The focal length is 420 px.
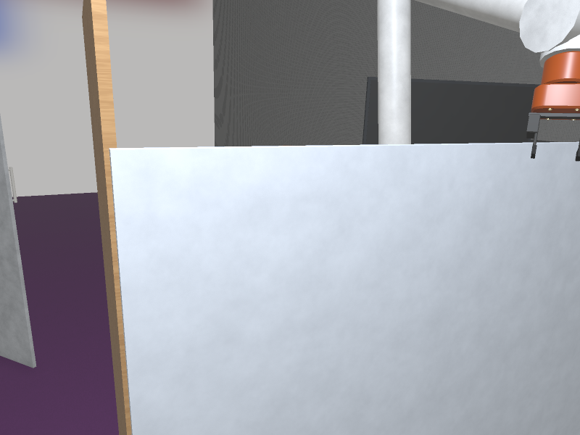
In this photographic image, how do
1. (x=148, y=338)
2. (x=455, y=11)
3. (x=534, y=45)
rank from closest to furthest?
(x=148, y=338) → (x=534, y=45) → (x=455, y=11)

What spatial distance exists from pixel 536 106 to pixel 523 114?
2.627 feet

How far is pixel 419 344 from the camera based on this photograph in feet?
2.76

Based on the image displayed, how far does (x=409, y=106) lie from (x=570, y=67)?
44.9 cm

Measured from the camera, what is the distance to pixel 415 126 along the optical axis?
1287 mm

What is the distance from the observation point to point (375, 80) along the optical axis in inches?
48.51

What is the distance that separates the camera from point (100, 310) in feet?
7.47

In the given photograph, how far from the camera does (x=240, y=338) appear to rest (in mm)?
648

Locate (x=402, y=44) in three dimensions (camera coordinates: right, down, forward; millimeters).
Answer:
(275, -421, 1017)

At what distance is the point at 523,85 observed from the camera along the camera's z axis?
1.30m

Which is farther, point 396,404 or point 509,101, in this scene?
point 509,101

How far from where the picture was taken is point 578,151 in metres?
0.61

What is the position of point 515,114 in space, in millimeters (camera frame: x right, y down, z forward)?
(717, -328, 1326)

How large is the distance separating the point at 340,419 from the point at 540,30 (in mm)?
747

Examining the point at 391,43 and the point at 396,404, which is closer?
the point at 396,404

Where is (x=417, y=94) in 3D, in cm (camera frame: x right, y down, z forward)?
(38.7, -37.2, 126.2)

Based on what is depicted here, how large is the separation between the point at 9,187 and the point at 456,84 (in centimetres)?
162.4

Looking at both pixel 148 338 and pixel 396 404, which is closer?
pixel 148 338

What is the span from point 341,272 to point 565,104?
16.61 inches

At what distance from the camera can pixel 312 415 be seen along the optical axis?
0.76 m

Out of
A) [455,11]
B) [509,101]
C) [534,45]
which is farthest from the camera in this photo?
[509,101]

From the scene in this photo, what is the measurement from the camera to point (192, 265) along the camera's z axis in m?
0.58

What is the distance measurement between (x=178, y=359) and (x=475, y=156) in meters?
0.62
